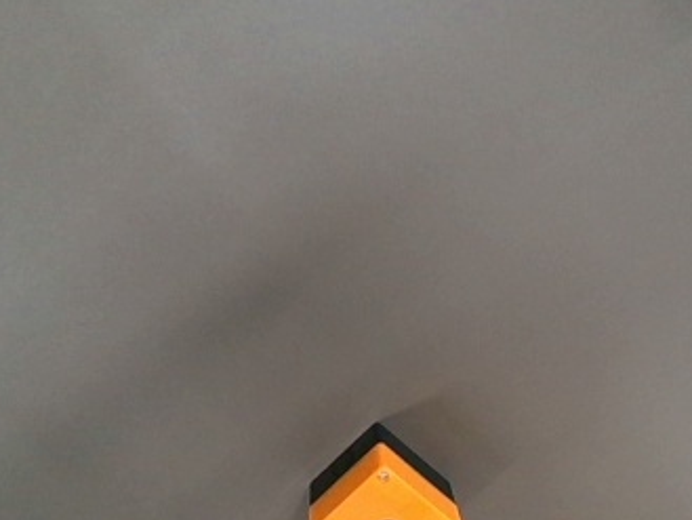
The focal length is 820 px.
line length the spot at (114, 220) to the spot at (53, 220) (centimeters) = 3.7
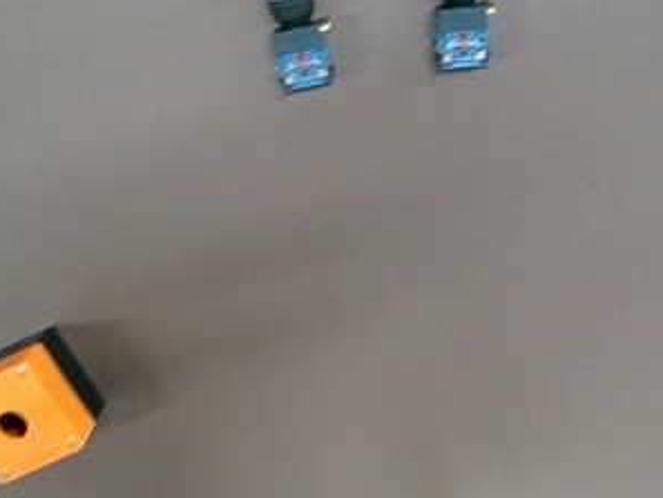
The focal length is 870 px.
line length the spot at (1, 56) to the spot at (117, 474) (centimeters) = 33.4
